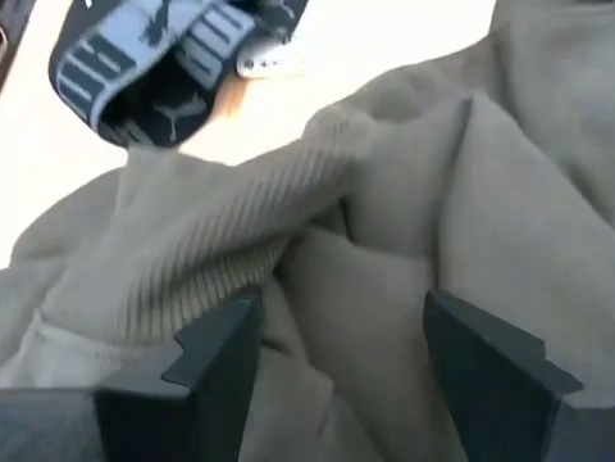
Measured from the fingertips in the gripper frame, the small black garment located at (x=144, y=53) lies 8.2 centimetres left, 6.6 centimetres up and 10.3 centimetres forward.
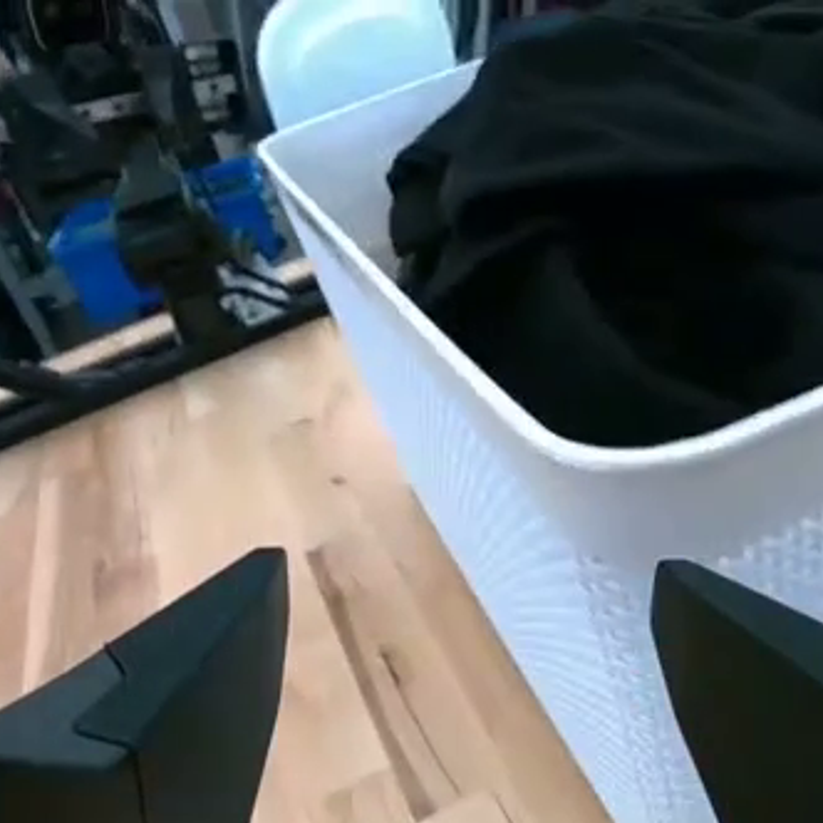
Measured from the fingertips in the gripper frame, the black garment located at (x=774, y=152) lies 9.0 centimetres right, 5.6 centimetres up and 13.2 centimetres forward.
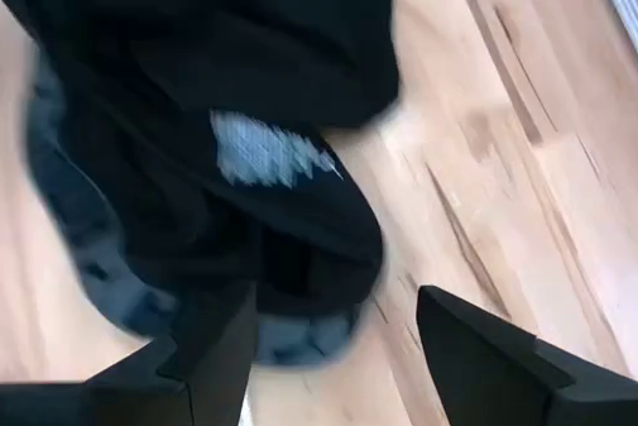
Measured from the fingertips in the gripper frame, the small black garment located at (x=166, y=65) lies 8.1 centimetres left, 6.2 centimetres up and 13.3 centimetres forward.
